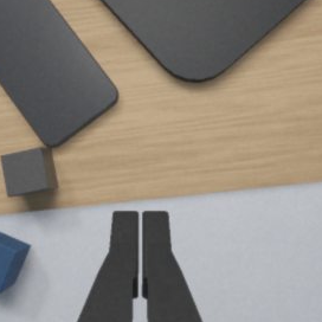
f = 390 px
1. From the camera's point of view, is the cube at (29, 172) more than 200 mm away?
yes
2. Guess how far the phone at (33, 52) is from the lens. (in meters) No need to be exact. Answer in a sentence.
Looking through the camera, the phone at (33, 52) is about 0.30 m away.
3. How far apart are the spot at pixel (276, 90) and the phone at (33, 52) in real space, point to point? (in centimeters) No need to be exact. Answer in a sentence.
Measured in 3D, the distance from the spot at pixel (276, 90) to the phone at (33, 52) is 19 cm.
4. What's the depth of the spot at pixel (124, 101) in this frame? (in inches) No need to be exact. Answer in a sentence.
From where the picture was taken, the spot at pixel (124, 101) is about 12 in away.
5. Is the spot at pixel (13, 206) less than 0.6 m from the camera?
yes
